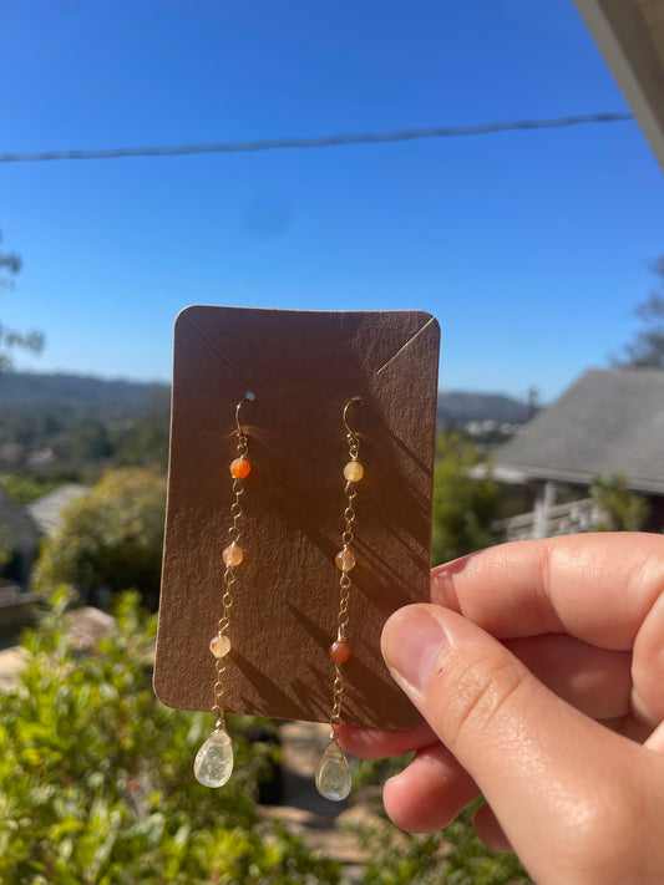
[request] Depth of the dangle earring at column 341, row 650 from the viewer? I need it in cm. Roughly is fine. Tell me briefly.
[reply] The camera is 17cm from the dangle earring at column 341, row 650.
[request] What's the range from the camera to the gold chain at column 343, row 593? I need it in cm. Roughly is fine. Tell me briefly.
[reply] 17cm from the camera.
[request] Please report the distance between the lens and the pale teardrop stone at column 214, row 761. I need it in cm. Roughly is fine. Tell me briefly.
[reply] Approximately 16cm.
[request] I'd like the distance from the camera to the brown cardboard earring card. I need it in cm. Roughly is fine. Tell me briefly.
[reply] Somewhere near 17cm.
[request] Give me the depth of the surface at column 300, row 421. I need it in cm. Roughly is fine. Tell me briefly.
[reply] The surface at column 300, row 421 sits about 17cm away.
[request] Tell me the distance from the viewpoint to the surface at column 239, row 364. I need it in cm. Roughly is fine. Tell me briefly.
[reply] The surface at column 239, row 364 sits about 17cm away.
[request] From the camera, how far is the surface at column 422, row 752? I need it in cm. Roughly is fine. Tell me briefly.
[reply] Somewhere near 20cm.
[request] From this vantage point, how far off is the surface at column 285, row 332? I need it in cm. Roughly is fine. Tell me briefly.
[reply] The surface at column 285, row 332 sits about 17cm away.
